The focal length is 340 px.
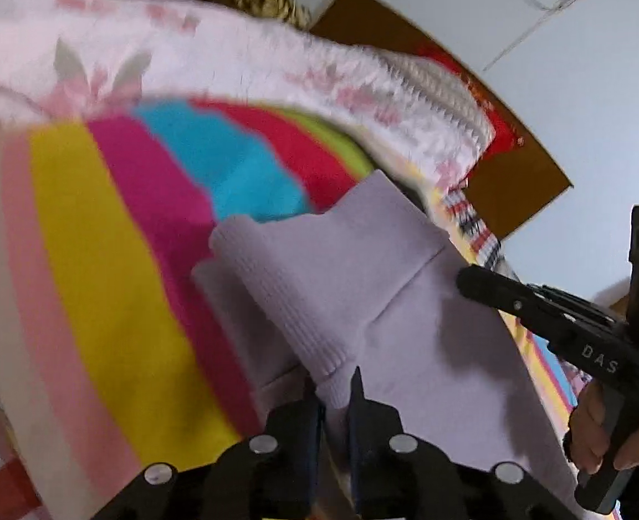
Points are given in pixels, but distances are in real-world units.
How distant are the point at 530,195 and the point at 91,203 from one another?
5.403 ft

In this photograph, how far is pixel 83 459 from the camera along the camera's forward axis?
8.7cm

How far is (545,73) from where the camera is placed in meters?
1.162

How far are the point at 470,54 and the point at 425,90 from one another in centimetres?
53.6

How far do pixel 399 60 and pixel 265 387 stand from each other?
1358 millimetres

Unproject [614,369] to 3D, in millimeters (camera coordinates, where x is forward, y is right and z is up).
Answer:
(130, 163, -56)

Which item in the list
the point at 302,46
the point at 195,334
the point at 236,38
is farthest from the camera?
the point at 302,46

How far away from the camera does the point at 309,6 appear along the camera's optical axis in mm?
1549

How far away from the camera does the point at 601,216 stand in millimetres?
1213

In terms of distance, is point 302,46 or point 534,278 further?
point 534,278

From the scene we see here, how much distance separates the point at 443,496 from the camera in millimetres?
55

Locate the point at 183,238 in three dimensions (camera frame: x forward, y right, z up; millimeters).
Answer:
(157, -65, 11)

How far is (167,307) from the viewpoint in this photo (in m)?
0.136

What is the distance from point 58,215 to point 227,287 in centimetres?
10.0

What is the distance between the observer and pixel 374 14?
1.408 meters

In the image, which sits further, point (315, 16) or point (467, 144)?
point (315, 16)

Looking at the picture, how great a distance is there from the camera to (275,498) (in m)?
0.061
